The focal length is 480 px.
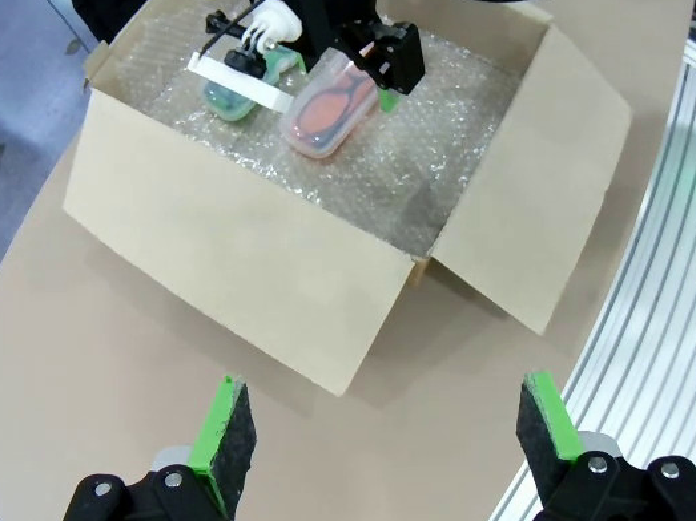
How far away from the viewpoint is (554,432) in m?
0.105

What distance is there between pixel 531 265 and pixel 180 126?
1.206 feet

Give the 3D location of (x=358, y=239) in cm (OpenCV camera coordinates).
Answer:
(0.8, -1.5, 34.4)

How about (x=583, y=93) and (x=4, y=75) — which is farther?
(x=4, y=75)

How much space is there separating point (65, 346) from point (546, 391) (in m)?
0.487

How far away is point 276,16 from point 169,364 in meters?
0.325

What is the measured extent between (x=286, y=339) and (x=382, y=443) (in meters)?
0.129

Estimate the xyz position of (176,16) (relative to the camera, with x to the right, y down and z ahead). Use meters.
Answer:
(-0.183, -0.257, 0.443)

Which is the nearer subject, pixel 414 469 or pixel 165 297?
pixel 414 469

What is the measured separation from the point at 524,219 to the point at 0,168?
2.065 m

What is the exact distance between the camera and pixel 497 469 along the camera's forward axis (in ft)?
1.289

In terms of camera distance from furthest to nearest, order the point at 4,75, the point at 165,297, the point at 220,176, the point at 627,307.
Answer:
the point at 4,75 > the point at 627,307 > the point at 165,297 > the point at 220,176

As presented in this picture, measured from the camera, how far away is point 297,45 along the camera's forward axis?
328 mm

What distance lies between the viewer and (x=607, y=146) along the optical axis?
383 millimetres

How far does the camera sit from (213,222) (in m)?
0.380

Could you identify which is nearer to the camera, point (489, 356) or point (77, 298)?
point (489, 356)

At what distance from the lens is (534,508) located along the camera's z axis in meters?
0.502

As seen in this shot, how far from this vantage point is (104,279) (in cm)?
46.2

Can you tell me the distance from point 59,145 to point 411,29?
1.754 m

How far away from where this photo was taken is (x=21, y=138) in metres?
1.643

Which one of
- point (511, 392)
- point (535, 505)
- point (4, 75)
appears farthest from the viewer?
point (4, 75)

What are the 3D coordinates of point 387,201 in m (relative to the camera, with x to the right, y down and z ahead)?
(0.037, -0.055, 0.442)

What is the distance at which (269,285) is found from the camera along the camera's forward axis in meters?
0.376
